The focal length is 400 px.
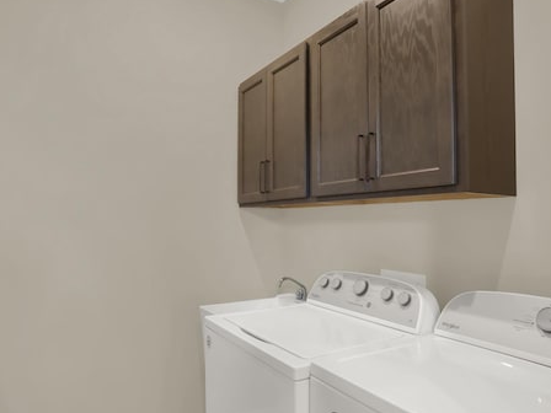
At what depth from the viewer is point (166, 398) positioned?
224 cm

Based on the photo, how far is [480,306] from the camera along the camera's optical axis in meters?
1.22

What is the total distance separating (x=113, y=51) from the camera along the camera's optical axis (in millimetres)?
2206

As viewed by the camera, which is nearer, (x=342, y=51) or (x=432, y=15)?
(x=432, y=15)

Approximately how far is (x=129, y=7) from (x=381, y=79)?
156 centimetres

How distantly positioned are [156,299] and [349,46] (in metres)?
1.63

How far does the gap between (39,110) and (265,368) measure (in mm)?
1664

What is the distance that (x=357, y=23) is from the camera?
155cm

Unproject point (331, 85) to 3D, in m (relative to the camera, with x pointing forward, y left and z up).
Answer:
(1.66, -0.24, 0.50)

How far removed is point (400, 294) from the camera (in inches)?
57.9

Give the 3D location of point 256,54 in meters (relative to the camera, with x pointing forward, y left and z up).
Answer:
(2.60, 0.11, 0.96)

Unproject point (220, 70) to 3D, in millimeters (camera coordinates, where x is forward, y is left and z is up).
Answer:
(2480, 322, 816)

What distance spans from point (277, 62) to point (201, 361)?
173 cm

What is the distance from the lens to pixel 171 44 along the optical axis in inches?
92.6

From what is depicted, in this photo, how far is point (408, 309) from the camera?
1407 millimetres

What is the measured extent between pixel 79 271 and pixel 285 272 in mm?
1179

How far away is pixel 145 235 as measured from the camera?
2222 millimetres

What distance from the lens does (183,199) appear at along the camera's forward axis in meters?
2.33

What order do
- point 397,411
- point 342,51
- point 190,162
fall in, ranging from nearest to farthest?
point 397,411, point 342,51, point 190,162

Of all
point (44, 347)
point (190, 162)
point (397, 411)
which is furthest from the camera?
point (190, 162)

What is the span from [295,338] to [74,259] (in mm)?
1306

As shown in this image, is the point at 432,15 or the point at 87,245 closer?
the point at 432,15

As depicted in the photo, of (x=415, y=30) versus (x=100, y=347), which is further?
(x=100, y=347)
